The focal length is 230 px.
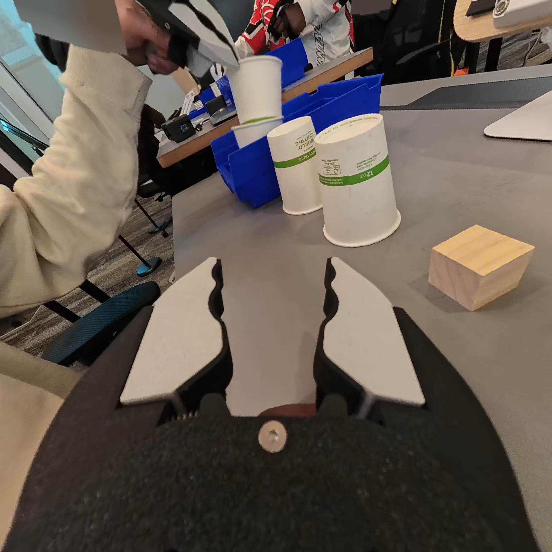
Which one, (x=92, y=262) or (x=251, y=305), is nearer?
(x=251, y=305)

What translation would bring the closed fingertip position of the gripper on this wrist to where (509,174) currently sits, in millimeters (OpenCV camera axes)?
(260, -103, 113)

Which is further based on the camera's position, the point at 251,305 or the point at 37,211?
the point at 37,211

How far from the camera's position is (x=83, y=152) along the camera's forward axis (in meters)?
0.337

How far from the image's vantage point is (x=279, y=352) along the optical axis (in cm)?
20.2

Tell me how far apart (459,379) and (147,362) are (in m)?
0.090

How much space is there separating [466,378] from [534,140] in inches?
13.11

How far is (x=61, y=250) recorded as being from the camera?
0.346 metres

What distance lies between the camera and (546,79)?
38.1 centimetres

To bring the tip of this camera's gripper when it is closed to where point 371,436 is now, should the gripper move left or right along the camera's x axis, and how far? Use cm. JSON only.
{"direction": "right", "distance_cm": 2.1}

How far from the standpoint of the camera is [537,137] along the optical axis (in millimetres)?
278

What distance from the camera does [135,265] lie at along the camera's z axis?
2.240 meters

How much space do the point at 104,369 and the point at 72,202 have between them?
0.397 meters

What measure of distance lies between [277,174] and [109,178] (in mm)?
267

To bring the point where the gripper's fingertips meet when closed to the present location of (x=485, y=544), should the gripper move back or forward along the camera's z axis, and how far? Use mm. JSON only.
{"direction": "back", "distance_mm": 107}

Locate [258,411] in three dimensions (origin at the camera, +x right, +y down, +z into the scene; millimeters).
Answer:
(-13, 101, 173)

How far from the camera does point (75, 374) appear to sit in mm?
344

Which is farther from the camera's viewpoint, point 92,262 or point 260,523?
point 92,262

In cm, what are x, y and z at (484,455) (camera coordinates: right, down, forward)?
(4.5, 3.9, 5.0)

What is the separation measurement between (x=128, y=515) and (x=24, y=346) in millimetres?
2791

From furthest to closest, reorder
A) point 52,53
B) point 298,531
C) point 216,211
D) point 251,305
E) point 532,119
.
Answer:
point 52,53 > point 216,211 > point 532,119 > point 251,305 > point 298,531

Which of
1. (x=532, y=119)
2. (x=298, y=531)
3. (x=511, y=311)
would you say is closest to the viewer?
(x=298, y=531)

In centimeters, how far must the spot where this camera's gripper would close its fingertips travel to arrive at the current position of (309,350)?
9.2

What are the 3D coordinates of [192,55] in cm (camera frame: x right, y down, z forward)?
(-11.4, -30.1, 31.6)

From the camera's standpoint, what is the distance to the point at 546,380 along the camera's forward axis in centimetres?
13.0

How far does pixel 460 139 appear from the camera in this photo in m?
0.345

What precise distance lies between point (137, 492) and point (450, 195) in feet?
1.131
